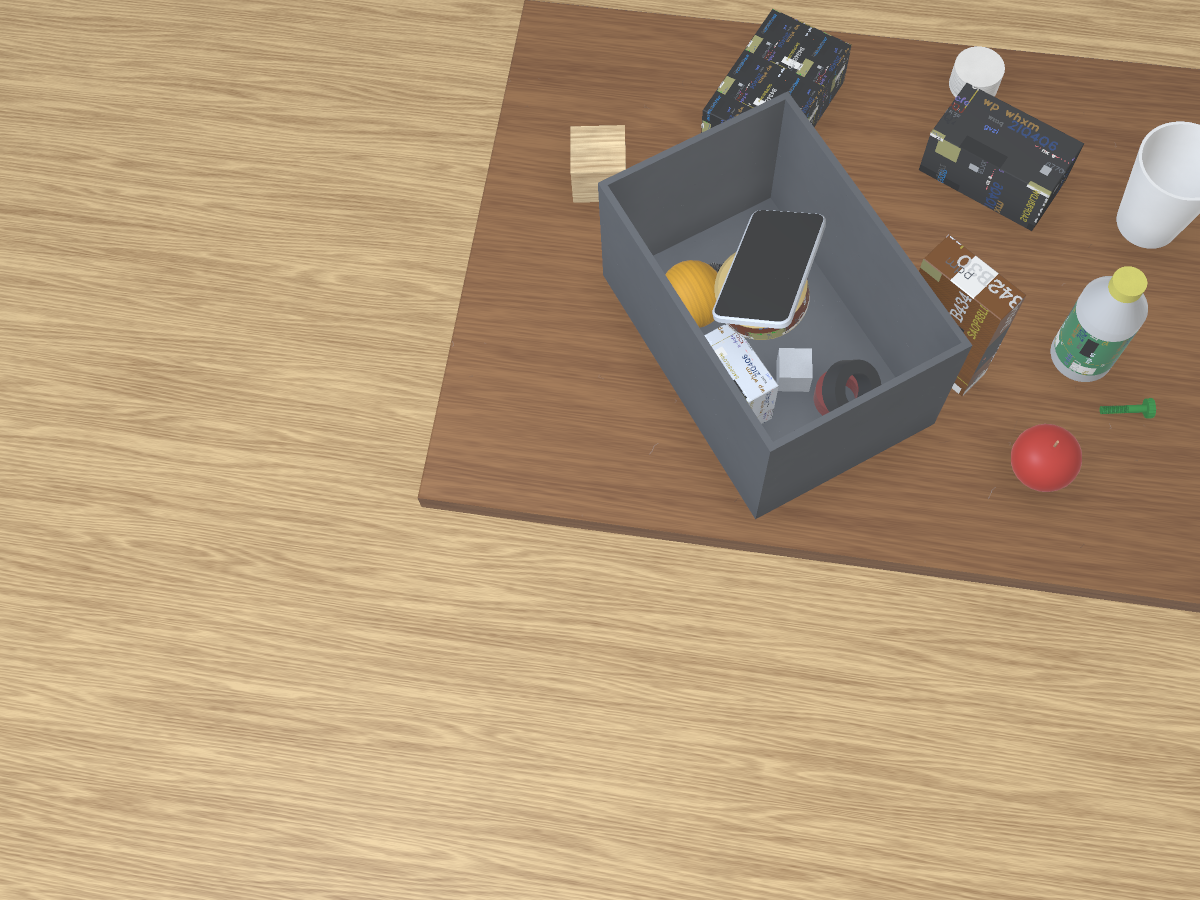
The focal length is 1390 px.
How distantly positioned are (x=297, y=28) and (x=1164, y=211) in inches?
74.18

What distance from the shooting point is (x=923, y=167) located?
143.5 cm

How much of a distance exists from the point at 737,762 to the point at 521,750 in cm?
33.7

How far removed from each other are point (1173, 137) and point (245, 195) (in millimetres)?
1733

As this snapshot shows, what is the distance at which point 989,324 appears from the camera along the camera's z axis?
1217 millimetres

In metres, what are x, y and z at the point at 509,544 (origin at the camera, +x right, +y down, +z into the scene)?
(-0.150, 0.156, 2.298)

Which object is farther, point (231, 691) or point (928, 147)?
point (231, 691)

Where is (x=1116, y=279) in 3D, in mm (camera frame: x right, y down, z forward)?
(456, -151, 1226)

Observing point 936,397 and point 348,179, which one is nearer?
point 936,397

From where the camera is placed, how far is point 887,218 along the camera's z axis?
1.424 m

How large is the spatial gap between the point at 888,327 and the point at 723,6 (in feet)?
5.167

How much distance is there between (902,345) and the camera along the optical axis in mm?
1301

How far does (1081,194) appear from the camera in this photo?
1.428 m

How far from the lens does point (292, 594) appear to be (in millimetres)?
2277

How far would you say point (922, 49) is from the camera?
1502 millimetres

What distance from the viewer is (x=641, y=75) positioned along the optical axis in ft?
4.923

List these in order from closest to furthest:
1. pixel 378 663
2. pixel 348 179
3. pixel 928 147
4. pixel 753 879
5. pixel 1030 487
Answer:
pixel 1030 487
pixel 928 147
pixel 753 879
pixel 378 663
pixel 348 179
